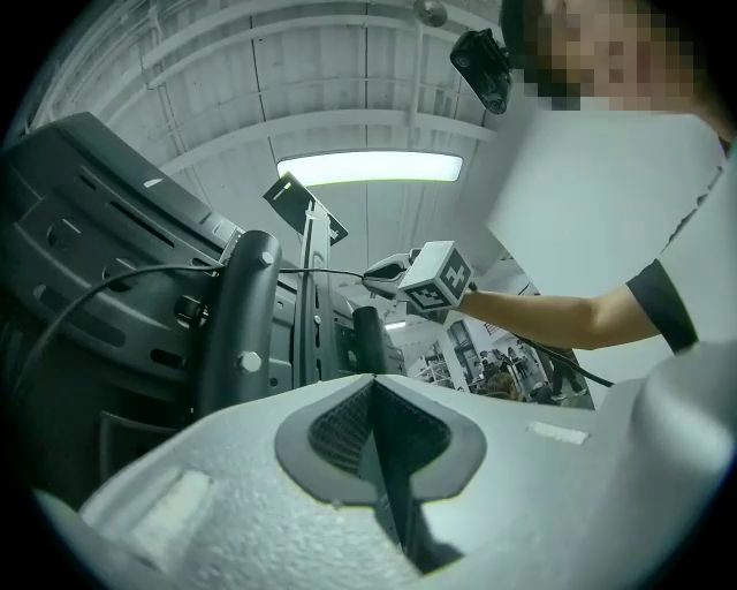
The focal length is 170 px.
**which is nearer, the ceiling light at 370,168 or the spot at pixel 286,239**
ceiling light at 370,168

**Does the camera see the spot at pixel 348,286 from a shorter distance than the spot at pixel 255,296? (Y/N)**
N

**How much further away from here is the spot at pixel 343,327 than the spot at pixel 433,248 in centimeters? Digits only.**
4.4

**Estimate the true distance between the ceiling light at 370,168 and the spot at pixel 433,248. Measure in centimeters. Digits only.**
93.5

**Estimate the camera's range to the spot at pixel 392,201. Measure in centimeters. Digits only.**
151.9

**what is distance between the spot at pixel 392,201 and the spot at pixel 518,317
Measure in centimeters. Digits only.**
158.2

